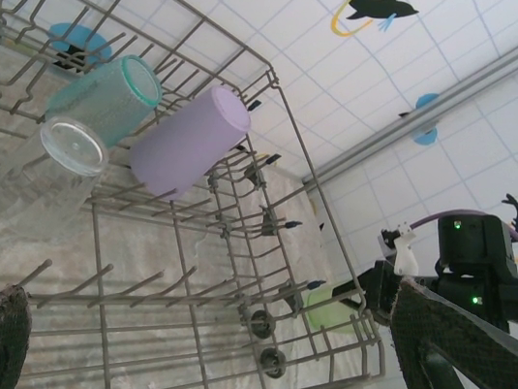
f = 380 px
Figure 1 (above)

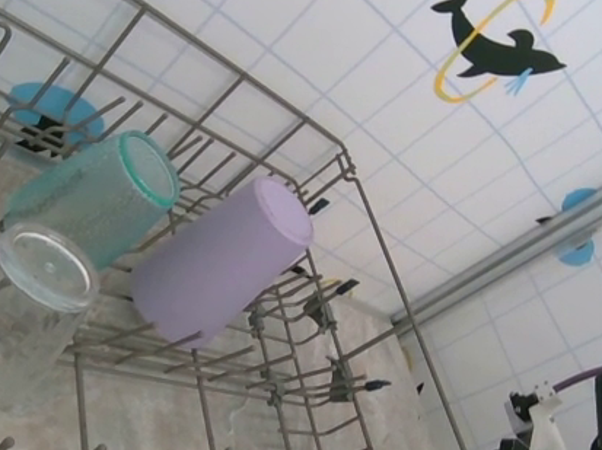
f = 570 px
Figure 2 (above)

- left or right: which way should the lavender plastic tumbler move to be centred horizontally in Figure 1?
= right
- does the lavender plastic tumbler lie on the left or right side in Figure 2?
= left
